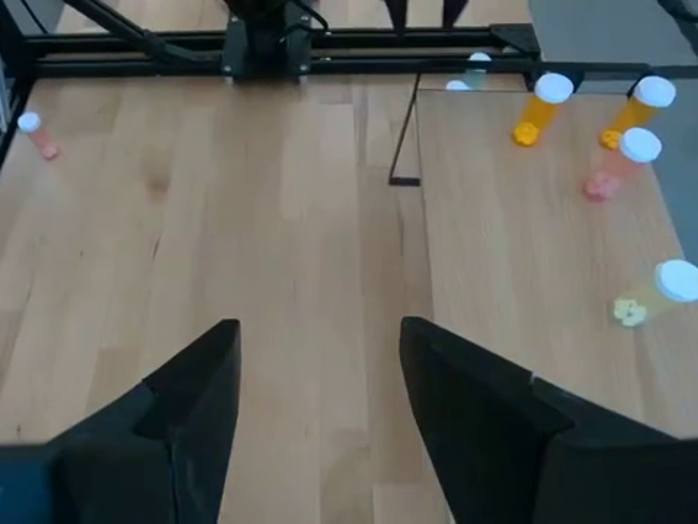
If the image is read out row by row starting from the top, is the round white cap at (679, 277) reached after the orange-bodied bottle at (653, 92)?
Yes.

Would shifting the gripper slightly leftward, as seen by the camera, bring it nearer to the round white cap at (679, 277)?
No.

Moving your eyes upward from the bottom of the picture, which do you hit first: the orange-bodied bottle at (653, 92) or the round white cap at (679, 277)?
The round white cap.

